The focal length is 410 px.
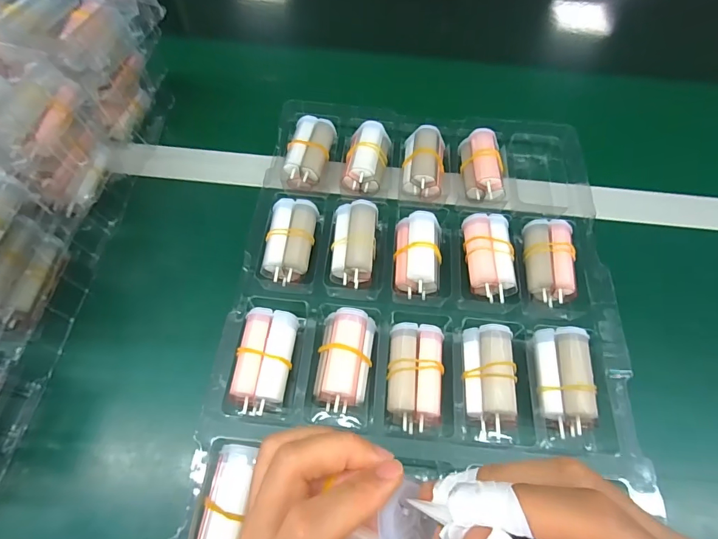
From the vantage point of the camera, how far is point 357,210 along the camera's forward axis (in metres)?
0.330

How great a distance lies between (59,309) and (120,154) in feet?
0.478

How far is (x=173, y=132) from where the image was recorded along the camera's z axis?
43.0 cm

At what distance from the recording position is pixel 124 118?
15.37 inches

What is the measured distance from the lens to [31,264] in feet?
0.946

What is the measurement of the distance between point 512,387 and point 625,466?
7.9 cm

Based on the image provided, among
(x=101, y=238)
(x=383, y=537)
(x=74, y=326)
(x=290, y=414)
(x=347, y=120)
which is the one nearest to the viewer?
(x=383, y=537)

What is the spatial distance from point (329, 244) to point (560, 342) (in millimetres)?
184

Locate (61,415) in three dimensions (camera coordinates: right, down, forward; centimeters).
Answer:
(-21.1, 10.4, 29.2)

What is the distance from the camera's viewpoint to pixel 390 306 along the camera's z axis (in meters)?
0.330

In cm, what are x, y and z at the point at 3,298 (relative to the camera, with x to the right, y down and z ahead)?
(-23.3, 1.9, 27.0)

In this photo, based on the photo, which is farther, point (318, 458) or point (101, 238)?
point (101, 238)

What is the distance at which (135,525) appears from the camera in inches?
9.77

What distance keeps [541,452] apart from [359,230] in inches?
8.03

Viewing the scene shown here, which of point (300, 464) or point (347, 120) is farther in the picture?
point (347, 120)

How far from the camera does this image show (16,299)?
27.9 centimetres

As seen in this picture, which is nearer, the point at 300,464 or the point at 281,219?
the point at 300,464

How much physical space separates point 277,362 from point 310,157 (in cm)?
18.1

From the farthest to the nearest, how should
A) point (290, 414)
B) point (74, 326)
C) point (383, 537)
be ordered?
point (74, 326) → point (290, 414) → point (383, 537)

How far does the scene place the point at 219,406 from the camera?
26.1 centimetres

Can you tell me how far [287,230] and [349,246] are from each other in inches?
2.02

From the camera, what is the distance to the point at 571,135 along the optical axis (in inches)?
15.39

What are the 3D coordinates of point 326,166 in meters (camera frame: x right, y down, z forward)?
(-0.030, -0.093, 0.372)
